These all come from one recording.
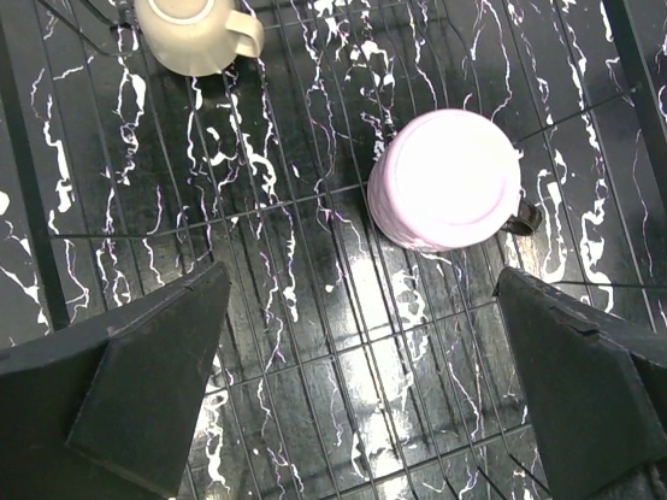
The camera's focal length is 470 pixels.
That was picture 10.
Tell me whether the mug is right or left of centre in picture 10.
Left
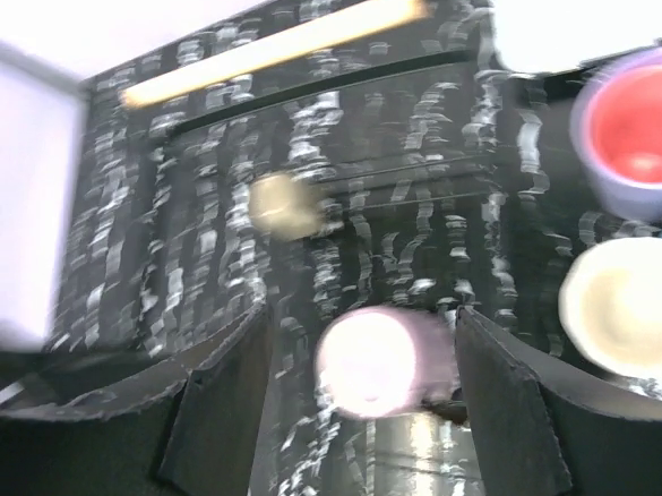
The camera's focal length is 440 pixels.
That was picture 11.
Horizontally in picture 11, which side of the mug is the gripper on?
Left
